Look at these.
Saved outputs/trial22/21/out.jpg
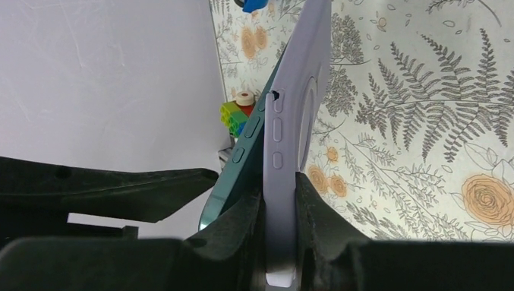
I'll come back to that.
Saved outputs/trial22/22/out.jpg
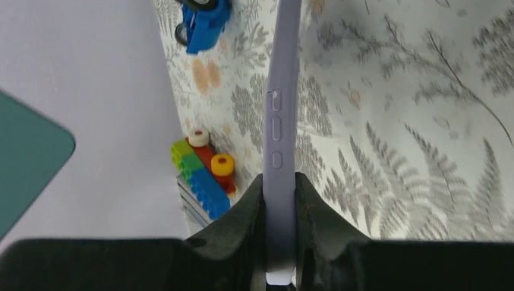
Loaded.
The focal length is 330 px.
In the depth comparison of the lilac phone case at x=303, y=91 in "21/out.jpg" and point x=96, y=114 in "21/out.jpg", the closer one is the lilac phone case at x=303, y=91 in "21/out.jpg".
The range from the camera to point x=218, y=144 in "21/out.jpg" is 75 cm.
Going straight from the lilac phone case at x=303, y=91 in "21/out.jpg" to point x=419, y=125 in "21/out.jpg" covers 16 cm.
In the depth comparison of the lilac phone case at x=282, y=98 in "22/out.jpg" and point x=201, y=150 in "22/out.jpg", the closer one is the lilac phone case at x=282, y=98 in "22/out.jpg".
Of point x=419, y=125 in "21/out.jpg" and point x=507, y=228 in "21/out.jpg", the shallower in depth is point x=507, y=228 in "21/out.jpg".
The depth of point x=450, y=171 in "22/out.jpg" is 17 cm.
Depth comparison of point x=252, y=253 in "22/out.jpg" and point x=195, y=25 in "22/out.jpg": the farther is point x=195, y=25 in "22/out.jpg".
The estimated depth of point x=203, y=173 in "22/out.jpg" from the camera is 41 cm.
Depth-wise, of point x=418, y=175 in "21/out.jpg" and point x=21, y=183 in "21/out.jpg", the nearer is point x=21, y=183 in "21/out.jpg".
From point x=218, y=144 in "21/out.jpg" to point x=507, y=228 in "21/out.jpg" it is 60 cm.
